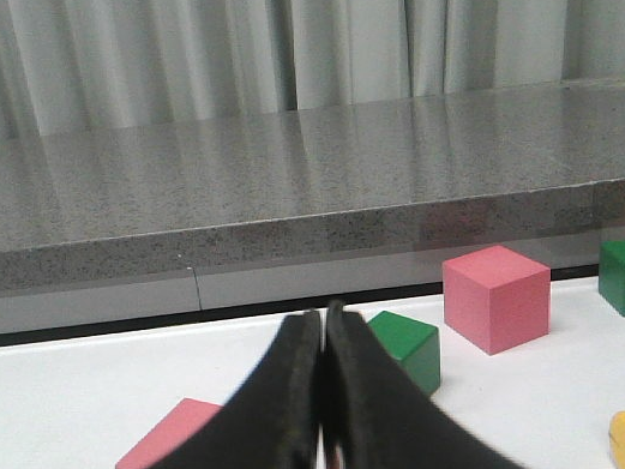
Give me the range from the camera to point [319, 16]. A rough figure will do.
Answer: The camera is 109cm from point [319, 16].
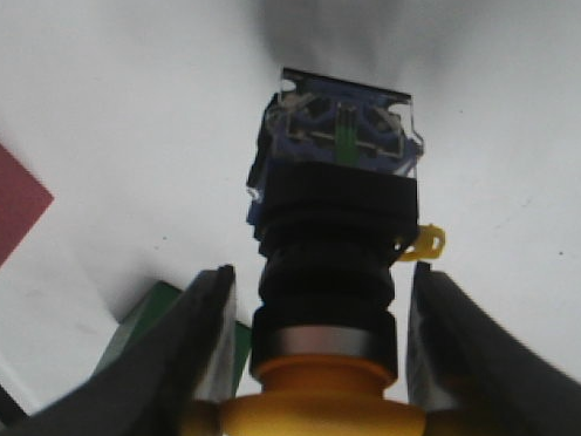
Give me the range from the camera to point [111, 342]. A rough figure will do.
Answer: The camera is 28cm from point [111, 342].
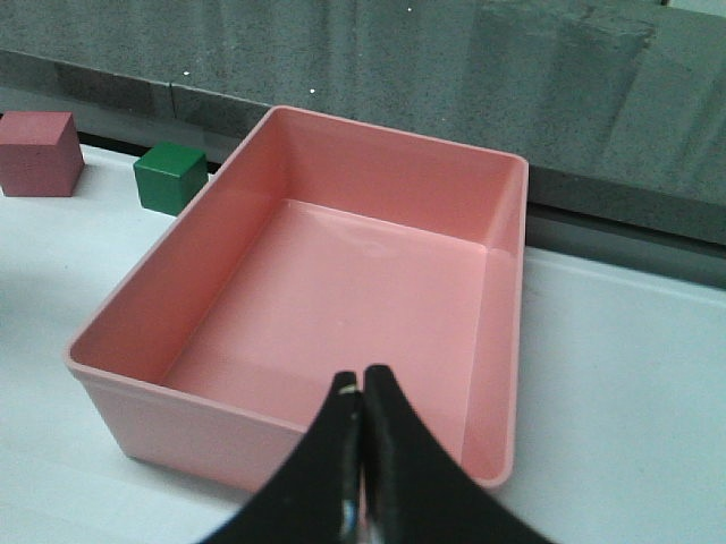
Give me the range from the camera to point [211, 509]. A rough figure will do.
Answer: The camera is 34cm from point [211, 509].
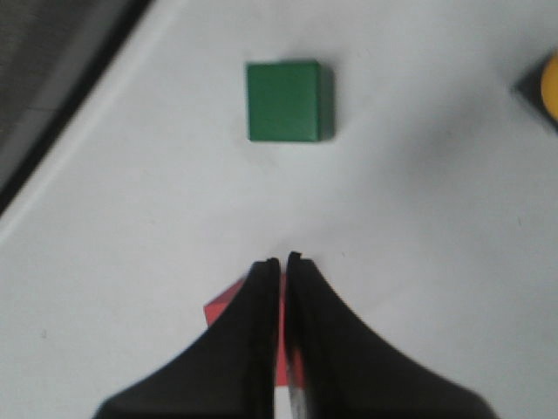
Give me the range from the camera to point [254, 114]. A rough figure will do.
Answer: The camera is 29cm from point [254, 114].
